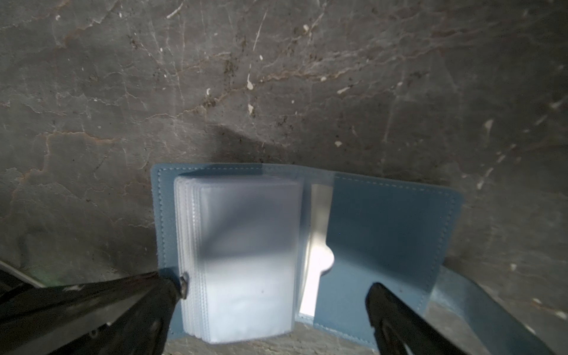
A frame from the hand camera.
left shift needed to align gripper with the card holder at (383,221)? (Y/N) N
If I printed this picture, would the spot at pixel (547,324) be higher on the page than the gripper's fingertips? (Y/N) N
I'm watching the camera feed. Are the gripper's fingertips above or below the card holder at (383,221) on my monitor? below
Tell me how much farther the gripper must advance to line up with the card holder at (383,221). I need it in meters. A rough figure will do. 0.02 m
